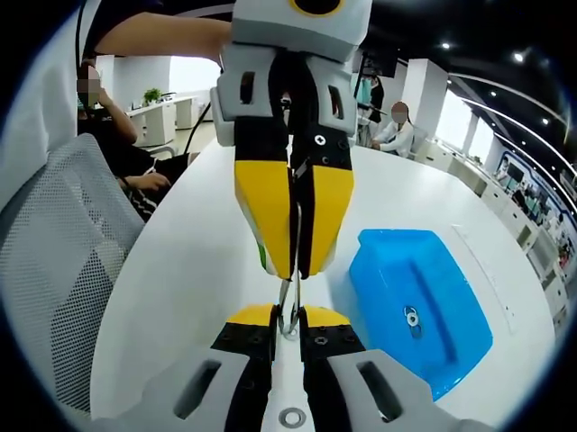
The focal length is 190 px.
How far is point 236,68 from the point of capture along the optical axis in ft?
0.235

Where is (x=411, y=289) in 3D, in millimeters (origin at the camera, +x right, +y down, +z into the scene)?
(145, 82, 183)

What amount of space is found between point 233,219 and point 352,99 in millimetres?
198

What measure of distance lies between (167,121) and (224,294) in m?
3.440

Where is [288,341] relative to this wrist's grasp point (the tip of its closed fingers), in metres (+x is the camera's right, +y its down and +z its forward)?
(-0.005, 0.037, 0.008)

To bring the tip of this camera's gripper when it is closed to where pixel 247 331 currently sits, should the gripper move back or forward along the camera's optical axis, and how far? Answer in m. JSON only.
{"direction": "back", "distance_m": 0.053}

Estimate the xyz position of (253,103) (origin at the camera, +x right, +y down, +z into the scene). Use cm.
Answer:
(-1.6, -5.2, 7.2)

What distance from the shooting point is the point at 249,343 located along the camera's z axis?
65 mm

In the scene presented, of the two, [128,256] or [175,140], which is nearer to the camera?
[128,256]

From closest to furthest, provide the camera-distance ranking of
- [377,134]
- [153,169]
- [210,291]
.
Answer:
[210,291] → [153,169] → [377,134]

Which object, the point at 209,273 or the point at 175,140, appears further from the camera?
the point at 175,140

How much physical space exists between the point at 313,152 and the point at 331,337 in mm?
83

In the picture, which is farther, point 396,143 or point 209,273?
point 396,143

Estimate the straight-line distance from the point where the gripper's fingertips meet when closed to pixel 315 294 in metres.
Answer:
0.052

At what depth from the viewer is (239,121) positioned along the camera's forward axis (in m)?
0.070

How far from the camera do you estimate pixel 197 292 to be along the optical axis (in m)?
0.154

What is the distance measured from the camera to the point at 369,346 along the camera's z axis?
0.434 feet

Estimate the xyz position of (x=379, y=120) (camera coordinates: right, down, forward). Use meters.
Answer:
(1.119, -1.258, 1.961)

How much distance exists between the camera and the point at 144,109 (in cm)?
197.1

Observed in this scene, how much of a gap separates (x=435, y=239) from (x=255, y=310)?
0.222 metres

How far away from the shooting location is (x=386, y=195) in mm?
359

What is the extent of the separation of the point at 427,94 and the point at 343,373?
4.568 metres

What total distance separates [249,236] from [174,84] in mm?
4991

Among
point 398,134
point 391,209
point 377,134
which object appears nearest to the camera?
point 391,209

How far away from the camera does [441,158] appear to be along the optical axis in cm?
222.6

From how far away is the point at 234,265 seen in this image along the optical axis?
0.187 m

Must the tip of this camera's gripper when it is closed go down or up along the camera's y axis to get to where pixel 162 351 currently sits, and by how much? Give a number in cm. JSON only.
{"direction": "down", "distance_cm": 4.5}
